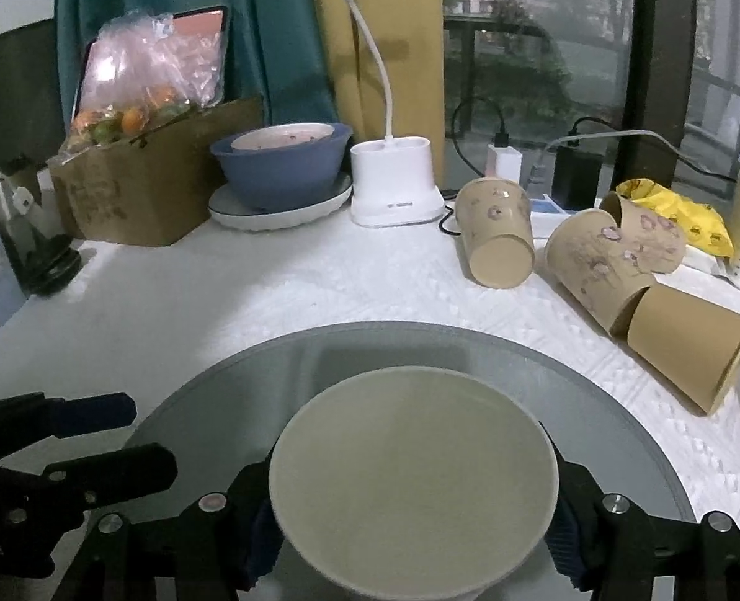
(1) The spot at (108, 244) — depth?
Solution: It's roughly 0.424 metres from the lens.
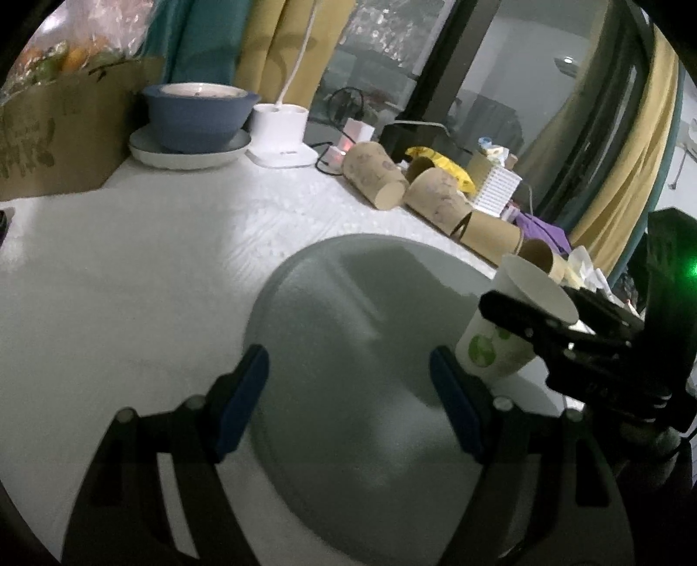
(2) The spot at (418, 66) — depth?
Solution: It's roughly 0.444 metres from the lens.
